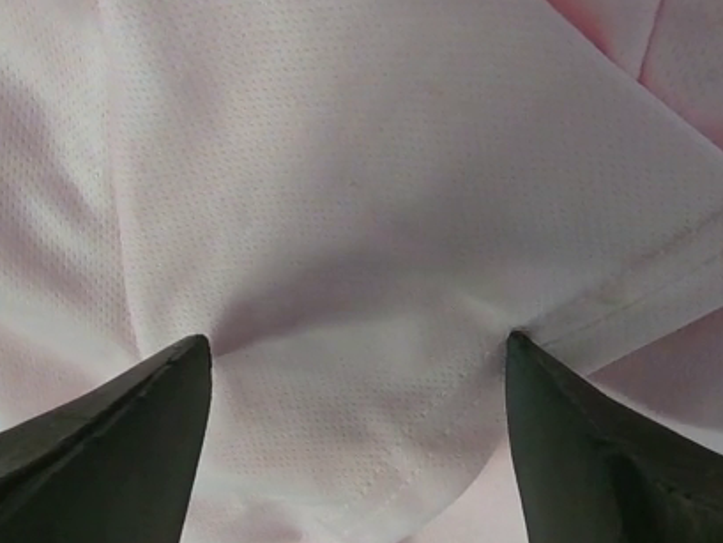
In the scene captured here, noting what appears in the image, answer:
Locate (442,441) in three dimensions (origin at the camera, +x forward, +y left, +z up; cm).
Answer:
(15.3, -1.8, -3.7)

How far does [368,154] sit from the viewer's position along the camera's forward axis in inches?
4.93

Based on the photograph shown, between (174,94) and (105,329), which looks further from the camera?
(105,329)

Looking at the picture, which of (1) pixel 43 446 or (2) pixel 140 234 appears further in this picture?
(2) pixel 140 234

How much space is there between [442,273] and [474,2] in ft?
0.165

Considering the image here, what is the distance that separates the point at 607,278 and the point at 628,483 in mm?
58

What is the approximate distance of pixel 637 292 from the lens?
0.411 ft

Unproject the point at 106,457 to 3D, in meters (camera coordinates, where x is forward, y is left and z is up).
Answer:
(0.095, 0.034, -0.025)

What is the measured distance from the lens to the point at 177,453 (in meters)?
0.127

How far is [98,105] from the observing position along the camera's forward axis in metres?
0.136

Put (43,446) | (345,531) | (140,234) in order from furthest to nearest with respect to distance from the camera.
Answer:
(345,531)
(140,234)
(43,446)

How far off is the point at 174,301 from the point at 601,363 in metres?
0.089

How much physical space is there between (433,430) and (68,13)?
110mm

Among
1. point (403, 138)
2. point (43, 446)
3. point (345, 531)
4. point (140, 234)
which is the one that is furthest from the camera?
point (345, 531)

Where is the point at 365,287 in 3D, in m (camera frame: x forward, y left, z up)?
(0.140, -0.001, -0.003)

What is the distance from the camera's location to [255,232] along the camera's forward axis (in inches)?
5.39

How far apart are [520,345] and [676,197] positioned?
40 millimetres

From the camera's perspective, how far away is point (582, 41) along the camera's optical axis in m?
0.108

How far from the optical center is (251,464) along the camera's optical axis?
162 mm

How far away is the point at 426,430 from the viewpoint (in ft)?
0.498

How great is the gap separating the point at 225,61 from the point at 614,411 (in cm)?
8.7

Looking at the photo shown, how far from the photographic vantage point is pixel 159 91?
128mm

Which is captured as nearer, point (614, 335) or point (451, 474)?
point (614, 335)
